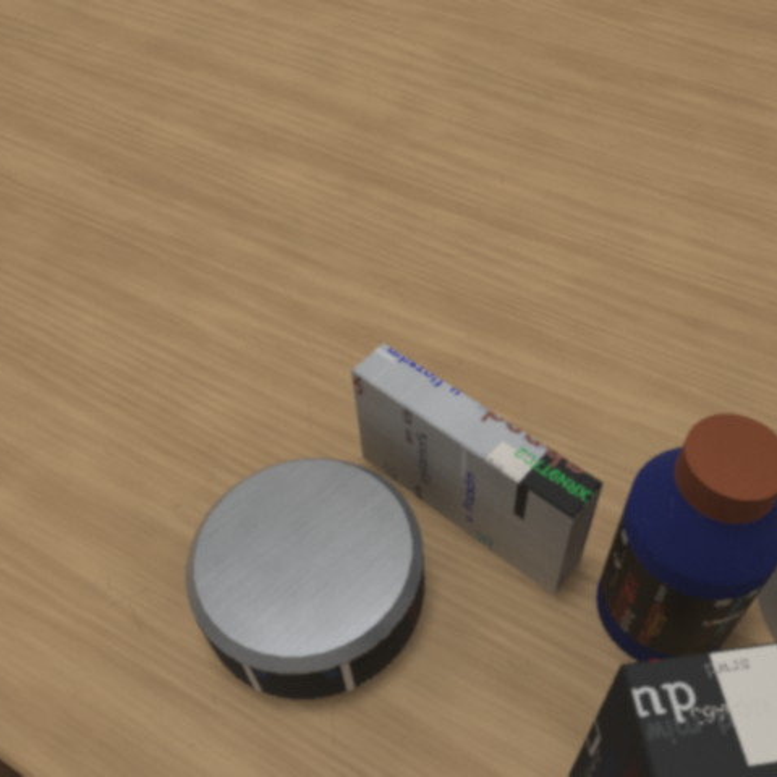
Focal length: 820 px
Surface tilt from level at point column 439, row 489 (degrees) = 90°
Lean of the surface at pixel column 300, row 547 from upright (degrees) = 90°
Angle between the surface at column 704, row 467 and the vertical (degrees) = 90°
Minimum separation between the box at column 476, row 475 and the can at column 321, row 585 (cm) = 1.5 cm
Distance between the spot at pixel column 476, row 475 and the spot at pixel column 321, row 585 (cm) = 6.7 cm
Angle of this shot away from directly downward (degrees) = 39°
